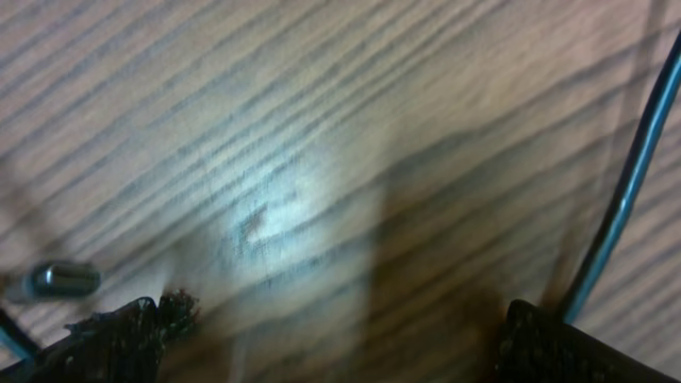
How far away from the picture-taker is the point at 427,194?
0.102 meters

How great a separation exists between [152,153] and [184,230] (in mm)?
26

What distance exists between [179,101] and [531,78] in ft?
0.351

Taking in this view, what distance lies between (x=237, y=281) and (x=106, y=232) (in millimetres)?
43

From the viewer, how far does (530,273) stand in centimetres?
10.0

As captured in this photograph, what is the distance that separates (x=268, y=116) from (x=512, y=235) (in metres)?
0.080

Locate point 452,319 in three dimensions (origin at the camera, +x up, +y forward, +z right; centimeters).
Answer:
(-3.8, 9.9, 3.3)

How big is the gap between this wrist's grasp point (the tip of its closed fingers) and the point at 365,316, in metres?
0.010

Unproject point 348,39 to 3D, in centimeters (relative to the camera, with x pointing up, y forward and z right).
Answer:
(4.6, 10.5, 0.3)

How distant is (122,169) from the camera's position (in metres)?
0.105

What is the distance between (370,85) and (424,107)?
17 millimetres

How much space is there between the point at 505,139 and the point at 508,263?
0.036 meters

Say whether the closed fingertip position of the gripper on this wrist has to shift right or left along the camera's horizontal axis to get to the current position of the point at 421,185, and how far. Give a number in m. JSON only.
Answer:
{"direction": "right", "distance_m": 0.025}

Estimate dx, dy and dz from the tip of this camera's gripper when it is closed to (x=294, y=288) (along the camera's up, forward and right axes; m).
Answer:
(0.006, 0.006, -0.012)

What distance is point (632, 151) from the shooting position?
3.96 inches

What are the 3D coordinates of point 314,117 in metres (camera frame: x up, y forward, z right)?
(0.022, 0.104, -0.007)

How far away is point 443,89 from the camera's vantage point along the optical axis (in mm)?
103

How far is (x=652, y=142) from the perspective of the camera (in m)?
0.100

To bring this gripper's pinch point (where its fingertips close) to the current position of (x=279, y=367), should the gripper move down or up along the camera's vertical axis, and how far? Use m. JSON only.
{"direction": "down", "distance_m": 0.017}

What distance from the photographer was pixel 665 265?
3.88 inches

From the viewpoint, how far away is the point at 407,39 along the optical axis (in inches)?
4.12

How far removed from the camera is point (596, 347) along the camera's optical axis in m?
0.066
